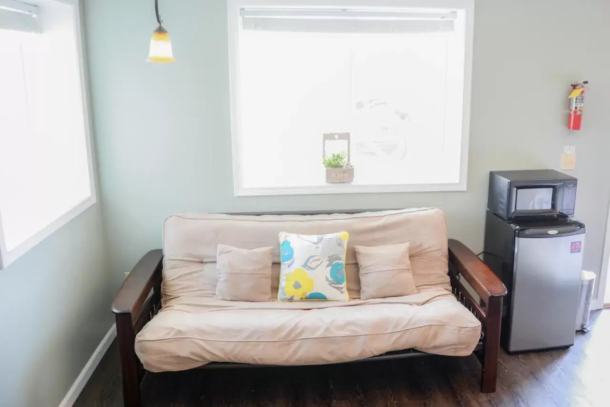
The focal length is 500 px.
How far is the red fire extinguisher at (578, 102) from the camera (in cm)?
320.1
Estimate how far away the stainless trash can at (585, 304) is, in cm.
322.3
